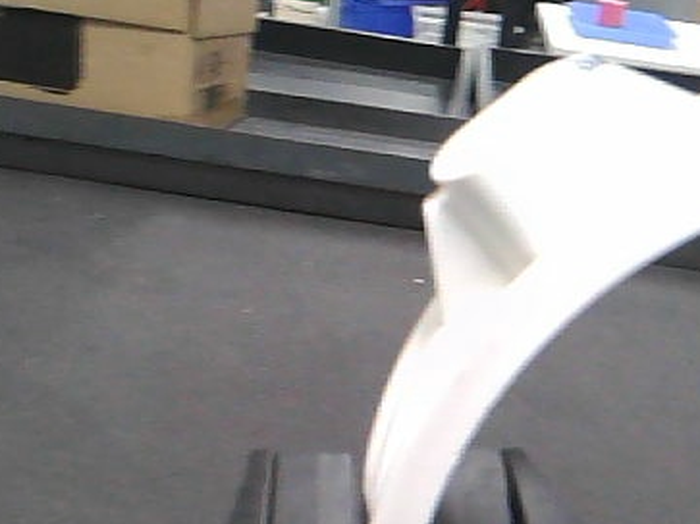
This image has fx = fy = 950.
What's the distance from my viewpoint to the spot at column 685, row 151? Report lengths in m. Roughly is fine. Roughly 0.10 m.
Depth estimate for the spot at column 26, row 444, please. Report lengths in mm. Roughly 608 mm.
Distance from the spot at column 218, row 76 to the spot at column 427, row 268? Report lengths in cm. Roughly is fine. Roughly 34 cm.
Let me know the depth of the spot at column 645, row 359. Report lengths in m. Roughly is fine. Roughly 0.77 m.
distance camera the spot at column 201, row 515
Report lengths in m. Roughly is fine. Roughly 0.56 m.
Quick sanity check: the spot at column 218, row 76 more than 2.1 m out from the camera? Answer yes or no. No.
